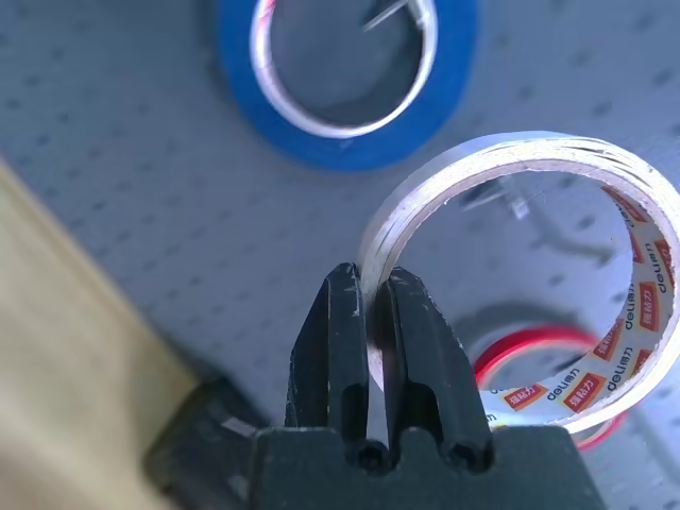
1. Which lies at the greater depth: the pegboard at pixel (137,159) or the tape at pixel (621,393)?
The pegboard
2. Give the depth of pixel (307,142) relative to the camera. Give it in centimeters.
Roughly 20.4 centimeters
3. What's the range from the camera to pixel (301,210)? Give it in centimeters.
Roughly 22.9 centimeters
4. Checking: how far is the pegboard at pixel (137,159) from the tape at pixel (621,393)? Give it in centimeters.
Roughly 24.9 centimeters
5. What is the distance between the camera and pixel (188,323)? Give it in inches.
Roughly 11.0 inches
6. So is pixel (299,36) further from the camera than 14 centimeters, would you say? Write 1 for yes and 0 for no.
1
